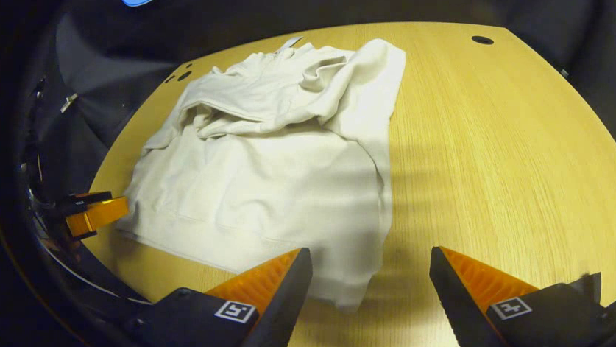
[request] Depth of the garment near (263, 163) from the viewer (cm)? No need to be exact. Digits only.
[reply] 29
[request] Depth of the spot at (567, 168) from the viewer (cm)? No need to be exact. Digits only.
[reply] 16
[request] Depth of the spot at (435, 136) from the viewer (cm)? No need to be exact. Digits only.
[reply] 25
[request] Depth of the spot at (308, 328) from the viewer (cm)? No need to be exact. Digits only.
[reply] 17
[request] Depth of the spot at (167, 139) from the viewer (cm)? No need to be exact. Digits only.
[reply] 39
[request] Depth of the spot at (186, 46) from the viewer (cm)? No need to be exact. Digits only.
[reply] 64
